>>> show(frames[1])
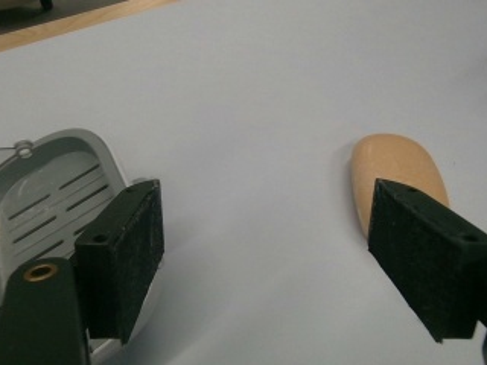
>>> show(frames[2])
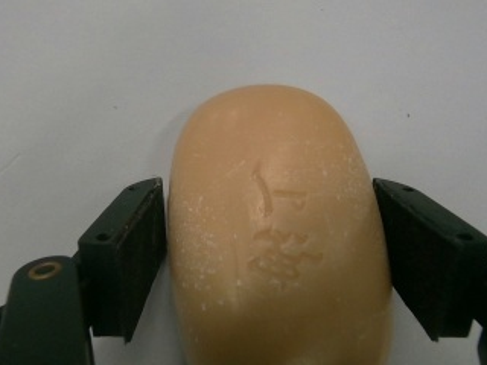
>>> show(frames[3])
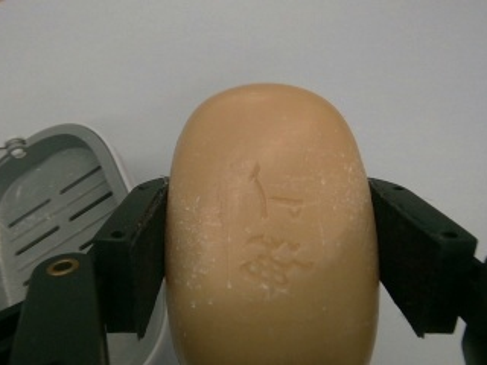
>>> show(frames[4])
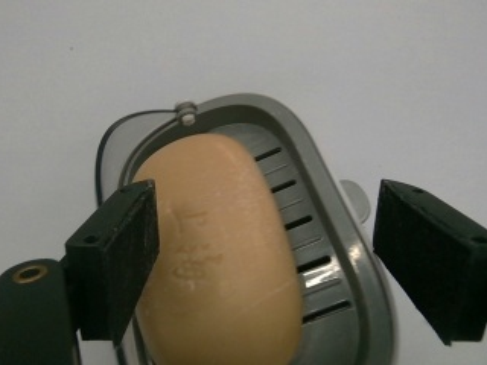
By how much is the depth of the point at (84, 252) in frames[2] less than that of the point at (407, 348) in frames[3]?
104 millimetres
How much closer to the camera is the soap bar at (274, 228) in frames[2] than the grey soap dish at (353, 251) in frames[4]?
39 millimetres
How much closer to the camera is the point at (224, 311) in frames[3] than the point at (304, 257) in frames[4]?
52 millimetres
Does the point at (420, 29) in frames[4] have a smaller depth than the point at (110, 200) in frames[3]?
no
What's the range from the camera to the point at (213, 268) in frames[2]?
68 millimetres
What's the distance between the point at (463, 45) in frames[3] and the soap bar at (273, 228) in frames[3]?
281 millimetres
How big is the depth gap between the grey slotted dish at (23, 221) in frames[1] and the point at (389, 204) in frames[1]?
84 millimetres
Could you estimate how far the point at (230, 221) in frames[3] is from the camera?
76 millimetres
